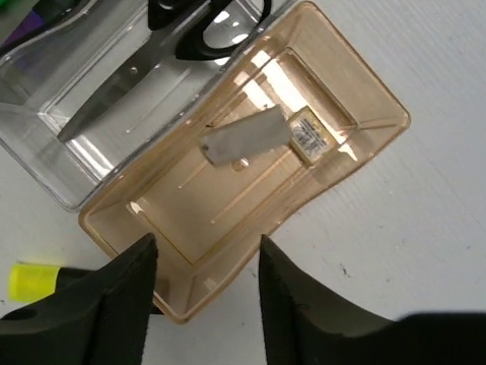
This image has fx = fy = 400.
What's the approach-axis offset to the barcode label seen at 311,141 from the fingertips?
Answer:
11.1 centimeters or so.
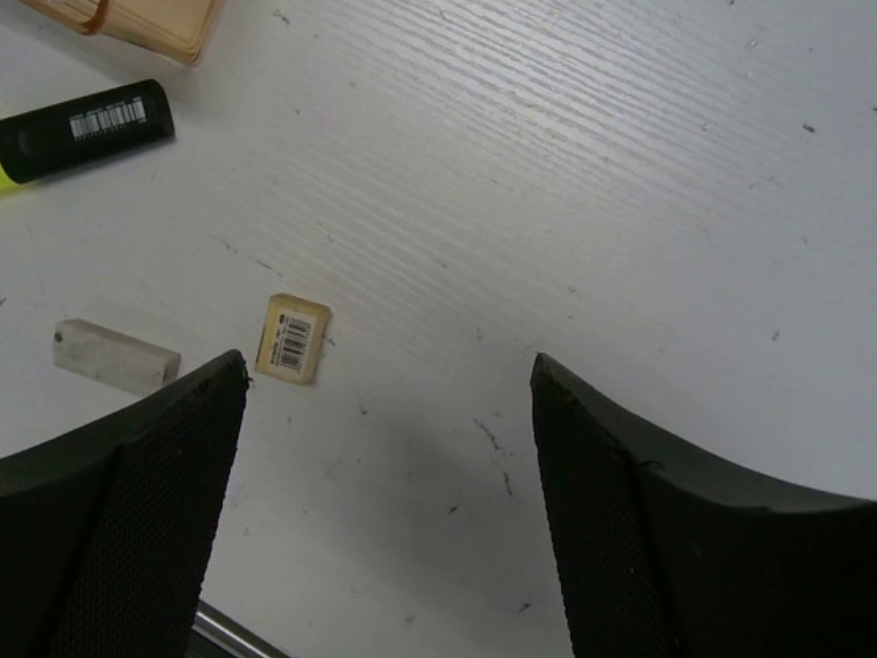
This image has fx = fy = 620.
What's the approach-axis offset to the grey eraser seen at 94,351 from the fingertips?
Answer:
6.7 centimeters or so.
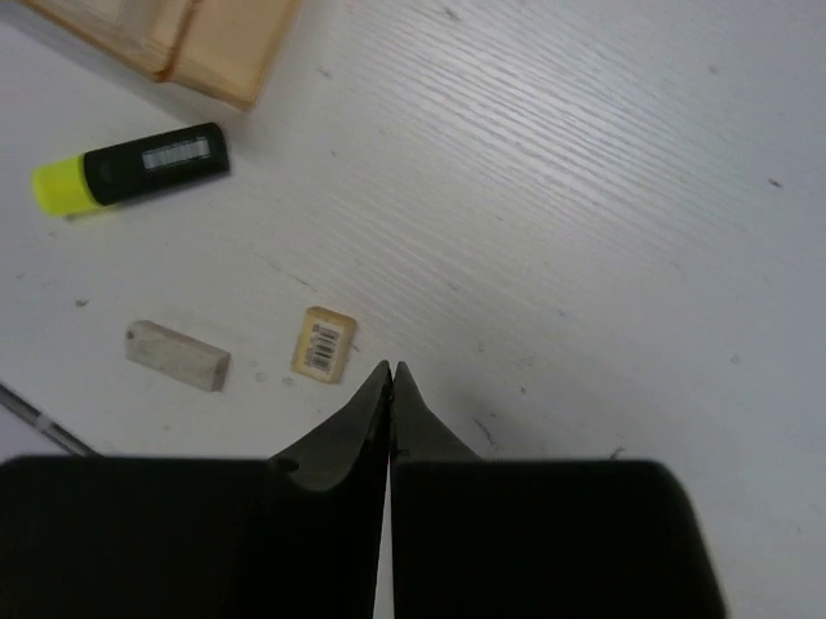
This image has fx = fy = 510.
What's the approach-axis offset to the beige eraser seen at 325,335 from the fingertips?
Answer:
6.2 centimeters or so.
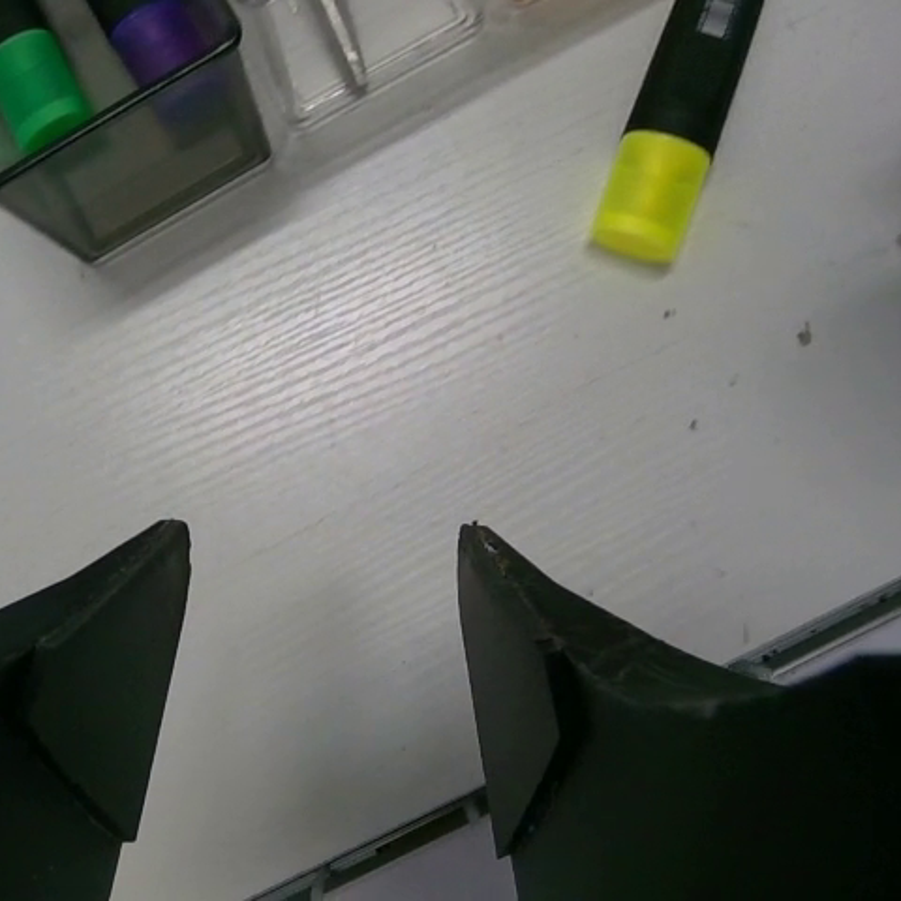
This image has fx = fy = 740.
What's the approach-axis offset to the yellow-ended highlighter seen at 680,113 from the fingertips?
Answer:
13.3 centimeters or so.
